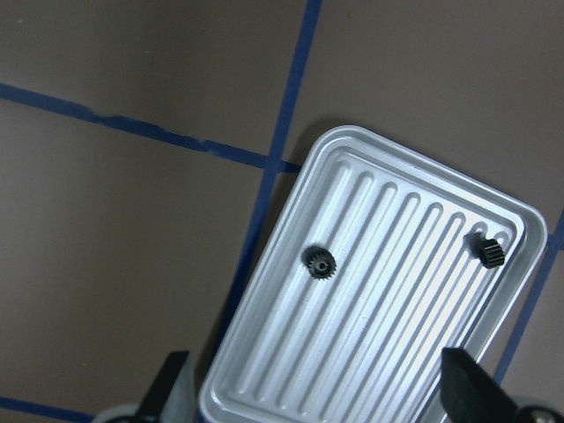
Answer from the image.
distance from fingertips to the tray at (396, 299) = 19 cm
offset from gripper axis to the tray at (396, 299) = right 8 cm, down 3 cm
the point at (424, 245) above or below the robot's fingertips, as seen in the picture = above
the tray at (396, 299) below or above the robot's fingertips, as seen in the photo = above
